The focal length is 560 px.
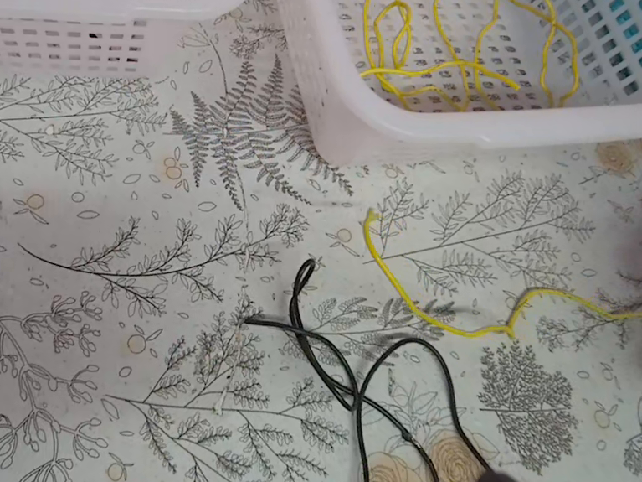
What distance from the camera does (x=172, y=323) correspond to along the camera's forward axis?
0.940ft

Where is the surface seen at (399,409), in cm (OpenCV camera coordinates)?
(3.6, 8.1, 32.0)

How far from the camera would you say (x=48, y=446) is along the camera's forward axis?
247 mm

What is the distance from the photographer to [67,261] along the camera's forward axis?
27.4 centimetres

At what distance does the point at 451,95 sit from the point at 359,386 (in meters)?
0.199

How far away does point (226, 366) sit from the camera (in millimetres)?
290

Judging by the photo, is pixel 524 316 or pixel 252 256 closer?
pixel 252 256

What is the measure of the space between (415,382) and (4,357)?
8.41 inches

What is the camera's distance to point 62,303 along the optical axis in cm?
26.8

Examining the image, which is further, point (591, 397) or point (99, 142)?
point (591, 397)

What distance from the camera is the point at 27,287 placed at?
263mm

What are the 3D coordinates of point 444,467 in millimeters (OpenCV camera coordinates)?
(58, 106, 319)

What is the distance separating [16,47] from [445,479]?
0.985 feet

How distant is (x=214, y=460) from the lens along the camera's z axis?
0.275 m

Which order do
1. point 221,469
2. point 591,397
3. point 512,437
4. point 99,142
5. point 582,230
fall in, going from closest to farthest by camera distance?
point 221,469
point 99,142
point 512,437
point 591,397
point 582,230

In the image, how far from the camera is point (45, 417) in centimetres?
25.0

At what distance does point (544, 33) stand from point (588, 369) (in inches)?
8.63

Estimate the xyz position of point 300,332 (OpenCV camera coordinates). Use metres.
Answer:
(-0.014, 0.044, 0.302)

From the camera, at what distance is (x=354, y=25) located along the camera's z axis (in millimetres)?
395

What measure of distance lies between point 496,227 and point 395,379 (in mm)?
121

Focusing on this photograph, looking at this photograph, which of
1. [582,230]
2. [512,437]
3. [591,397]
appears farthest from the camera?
[582,230]

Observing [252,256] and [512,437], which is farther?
[512,437]

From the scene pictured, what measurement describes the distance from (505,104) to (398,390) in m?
0.207
